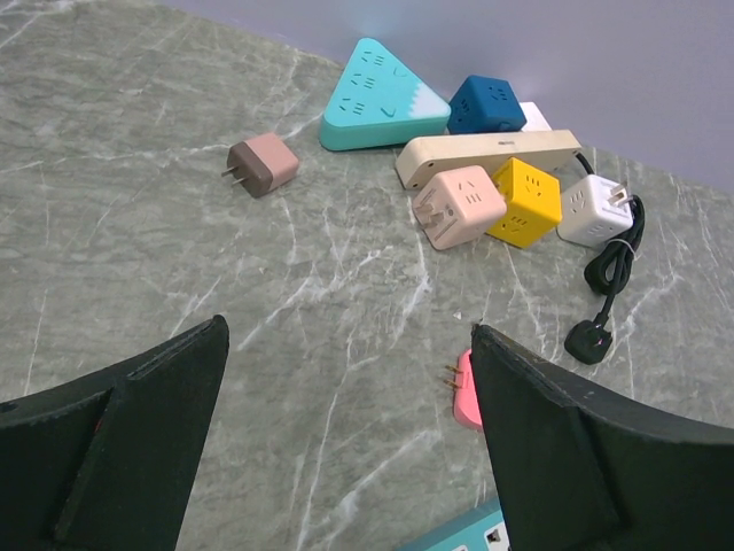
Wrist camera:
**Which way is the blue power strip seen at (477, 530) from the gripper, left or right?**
right

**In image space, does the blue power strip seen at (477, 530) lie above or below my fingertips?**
below

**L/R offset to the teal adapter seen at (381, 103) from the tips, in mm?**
right by 17 mm

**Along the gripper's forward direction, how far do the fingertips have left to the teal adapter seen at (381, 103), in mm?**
326 mm

